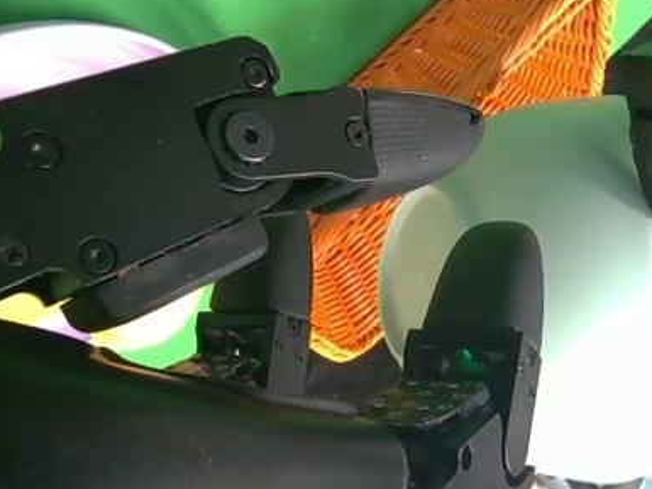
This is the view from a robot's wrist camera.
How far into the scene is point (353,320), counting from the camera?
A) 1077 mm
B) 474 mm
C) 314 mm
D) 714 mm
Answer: B
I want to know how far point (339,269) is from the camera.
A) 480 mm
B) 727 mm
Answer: A
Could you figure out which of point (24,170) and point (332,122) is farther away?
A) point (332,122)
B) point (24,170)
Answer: A
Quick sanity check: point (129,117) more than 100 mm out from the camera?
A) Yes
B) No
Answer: B
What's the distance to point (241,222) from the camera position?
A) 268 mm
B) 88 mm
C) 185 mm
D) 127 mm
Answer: B
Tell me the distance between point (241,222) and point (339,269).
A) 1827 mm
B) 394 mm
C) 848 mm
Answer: B
